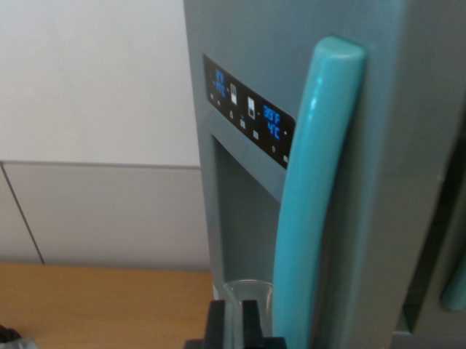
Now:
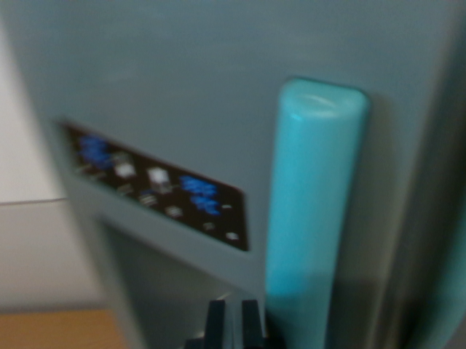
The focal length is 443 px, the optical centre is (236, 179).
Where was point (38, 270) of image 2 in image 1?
[99, 242]
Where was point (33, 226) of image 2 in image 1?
[103, 200]
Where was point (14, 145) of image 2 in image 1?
[101, 125]
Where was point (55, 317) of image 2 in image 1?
[111, 284]
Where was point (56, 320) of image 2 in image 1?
[111, 286]
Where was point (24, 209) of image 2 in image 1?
[98, 183]
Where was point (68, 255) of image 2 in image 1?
[128, 229]
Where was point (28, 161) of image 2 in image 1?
[109, 141]
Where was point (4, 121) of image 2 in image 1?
[97, 103]
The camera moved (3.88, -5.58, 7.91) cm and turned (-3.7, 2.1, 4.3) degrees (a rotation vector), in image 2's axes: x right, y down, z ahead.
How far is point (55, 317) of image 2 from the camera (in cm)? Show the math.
Same point in image 1: (111, 284)
Lens distortion: small
With the camera's turn undone = (111, 284) rotated by (3.7, -2.1, -4.3) degrees = (102, 265)
Disparity in y = 265 - 317 = -52 px
Pixels from centre = 265 - 179 = 86 px
Depth = (focal length * move down - pixels from centre * move ahead) / disparity = (443 * (-5.58) - 86 * 7.91) / (-52) = (-2471.94 - 680.26) / (-52) = -3152.2 / (-52) = 60.6 cm
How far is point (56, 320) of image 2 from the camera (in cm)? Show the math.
Same point in image 1: (111, 286)
Lens distortion: small
With the camera's turn undone = (111, 286) rotated by (3.7, -2.1, -4.3) degrees = (103, 267)
Disparity in y = 267 - 320 = -53 px
Pixels from centre = 267 - 179 = 88 px
Depth = (focal length * move down - pixels from centre * move ahead) / disparity = (443 * (-5.58) - 88 * 7.91) / (-53) = (-2471.94 - 696.08) / (-53) = -3168.02 / (-53) = 59.8 cm
